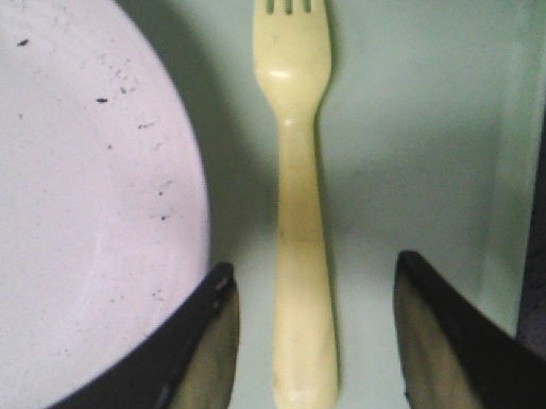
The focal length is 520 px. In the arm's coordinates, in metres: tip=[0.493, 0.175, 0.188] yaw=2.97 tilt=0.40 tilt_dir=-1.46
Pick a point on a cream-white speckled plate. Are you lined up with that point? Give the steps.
Cream-white speckled plate: pixel (71, 188)
Going straight down, the gripper lands at: (345, 250)
Offset right in the picture: about -0.092 m
Offset up in the picture: about 0.024 m
Picture right, in the arm's axes = (cos(yaw), sin(yaw)) = (cos(2.97), sin(2.97)) = (-0.985, 0.171)
Picture up, in the arm's axes = (-sin(yaw), cos(yaw)) = (-0.171, -0.985)
Move = offset right * picture right + offset up * picture up = -0.092 * (-0.985, 0.171) + 0.024 * (-0.171, -0.985) = (0.087, -0.039) m
Target = tip + move = (0.493, 0.175) + (0.087, -0.039) = (0.580, 0.136) m
Distance to move = sqrt(0.087^2 + (-0.039)^2) = 0.095 m
Lined up (within 0.02 m)? 0.095 >= 0.02, so no
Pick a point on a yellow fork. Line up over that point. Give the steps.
Yellow fork: pixel (295, 188)
Going straight down, the gripper lands at: (345, 250)
Offset right in the picture: about -0.015 m
Offset up in the picture: about 0.023 m
Picture right, in the arm's axes = (cos(yaw), sin(yaw)) = (cos(2.97), sin(2.97)) = (-0.985, 0.171)
Picture up, in the arm's axes = (-sin(yaw), cos(yaw)) = (-0.171, -0.985)
Move = offset right * picture right + offset up * picture up = -0.015 * (-0.985, 0.171) + 0.023 * (-0.171, -0.985) = (0.011, -0.025) m
Target = tip + move = (0.493, 0.175) + (0.011, -0.025) = (0.504, 0.150) m
Distance to move = sqrt(0.011^2 + (-0.025)^2) = 0.027 m
Lined up before the move (within 0.02 m)? 0.027 >= 0.02, so no
